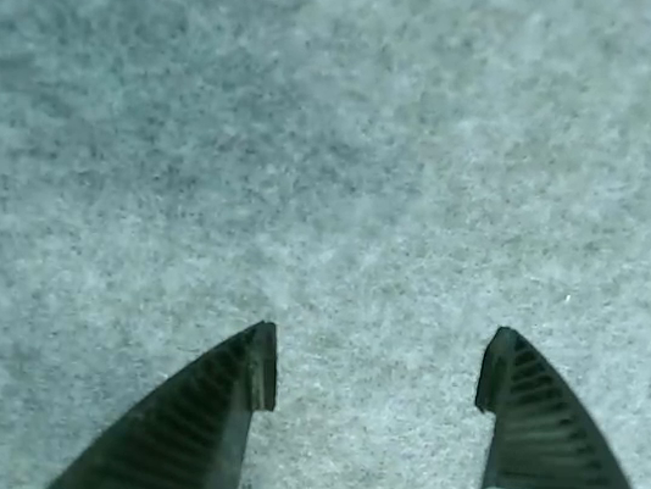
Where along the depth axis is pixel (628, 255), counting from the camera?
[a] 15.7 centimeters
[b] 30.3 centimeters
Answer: a
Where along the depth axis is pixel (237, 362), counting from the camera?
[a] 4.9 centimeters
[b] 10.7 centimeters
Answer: b
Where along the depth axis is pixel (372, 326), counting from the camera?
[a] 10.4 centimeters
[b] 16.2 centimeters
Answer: b
